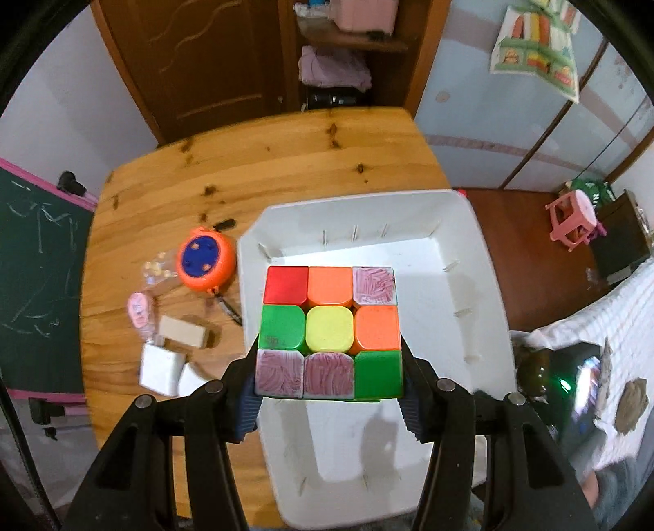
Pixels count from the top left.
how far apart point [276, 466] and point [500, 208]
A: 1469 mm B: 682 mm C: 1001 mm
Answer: A
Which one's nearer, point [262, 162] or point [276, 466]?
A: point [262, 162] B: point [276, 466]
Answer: B
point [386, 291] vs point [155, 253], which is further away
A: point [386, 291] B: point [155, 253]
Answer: B
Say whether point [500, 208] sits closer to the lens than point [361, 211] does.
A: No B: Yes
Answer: A
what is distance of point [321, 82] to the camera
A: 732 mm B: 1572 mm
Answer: A
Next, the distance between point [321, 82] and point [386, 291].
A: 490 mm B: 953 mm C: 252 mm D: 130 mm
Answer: B
